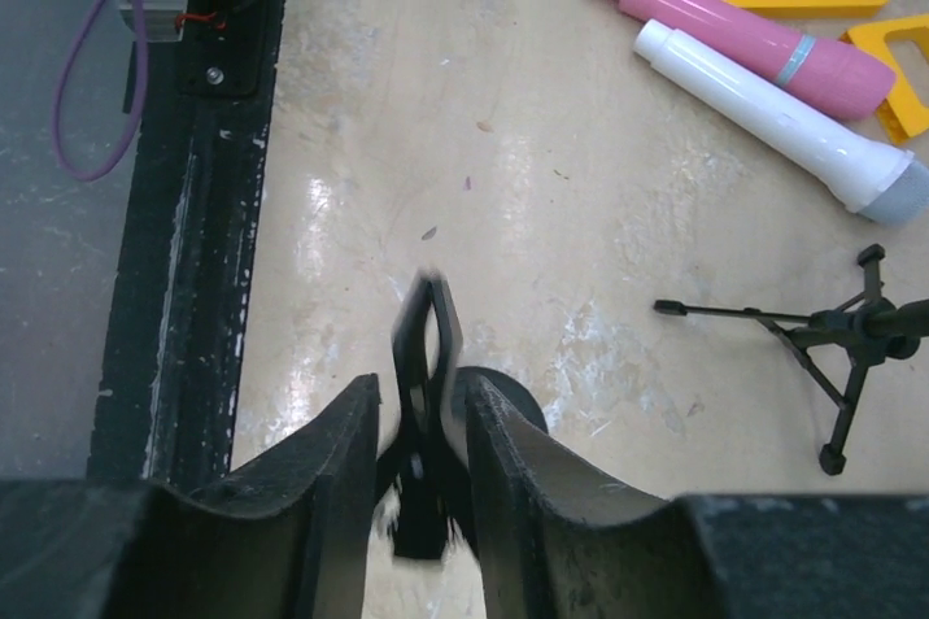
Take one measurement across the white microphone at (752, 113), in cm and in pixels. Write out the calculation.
Physical size: about 22.3 cm
Opposite edges: (641, 55), (928, 206)
Size in pixels = sqrt((928 - 641)^2 + (206 - 55)^2) = 324 px
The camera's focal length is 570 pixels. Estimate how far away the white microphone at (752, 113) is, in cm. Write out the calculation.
Distance from the camera = focal length * physical size / size in pixels = 570 * 22.3 / 324 = 39.2 cm
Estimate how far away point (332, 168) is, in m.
0.46
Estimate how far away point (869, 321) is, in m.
0.31
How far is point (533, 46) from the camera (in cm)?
45.9
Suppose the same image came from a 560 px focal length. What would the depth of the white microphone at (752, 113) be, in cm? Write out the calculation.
Distance from the camera = focal length * physical size / size in pixels = 560 * 22.3 / 324 = 38.5 cm
